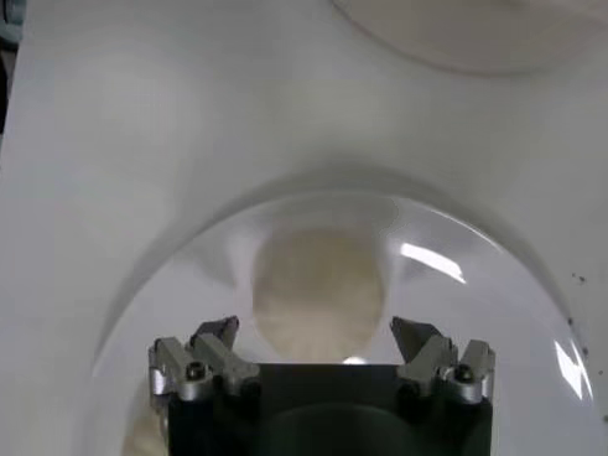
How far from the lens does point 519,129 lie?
293mm

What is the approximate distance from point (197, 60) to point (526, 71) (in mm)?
237

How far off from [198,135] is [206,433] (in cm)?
19.9

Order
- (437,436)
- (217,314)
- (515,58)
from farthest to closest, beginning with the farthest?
(515,58)
(217,314)
(437,436)

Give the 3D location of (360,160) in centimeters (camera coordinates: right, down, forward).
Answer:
(3.9, -4.7, 28.2)

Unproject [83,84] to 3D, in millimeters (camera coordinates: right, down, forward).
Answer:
(-151, -98, 273)

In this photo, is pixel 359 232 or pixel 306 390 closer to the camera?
pixel 306 390

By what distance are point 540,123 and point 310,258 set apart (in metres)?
0.195

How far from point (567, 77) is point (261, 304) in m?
0.275

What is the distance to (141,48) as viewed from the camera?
0.911ft

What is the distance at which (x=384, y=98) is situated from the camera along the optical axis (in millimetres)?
287

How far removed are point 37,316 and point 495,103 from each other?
345 millimetres

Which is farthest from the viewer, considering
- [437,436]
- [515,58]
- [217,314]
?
[515,58]

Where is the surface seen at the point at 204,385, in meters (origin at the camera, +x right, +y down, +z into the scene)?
(-0.035, 0.056, 0.143)

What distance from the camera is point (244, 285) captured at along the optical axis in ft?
0.847

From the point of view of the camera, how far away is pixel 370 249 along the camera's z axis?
262mm

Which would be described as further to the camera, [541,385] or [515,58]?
[515,58]

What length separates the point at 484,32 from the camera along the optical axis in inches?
11.49

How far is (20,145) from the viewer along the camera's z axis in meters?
0.266

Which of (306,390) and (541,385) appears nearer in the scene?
(306,390)

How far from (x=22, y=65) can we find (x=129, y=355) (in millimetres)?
209

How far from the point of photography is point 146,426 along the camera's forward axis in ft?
0.795

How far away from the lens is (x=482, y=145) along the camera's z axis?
290 millimetres
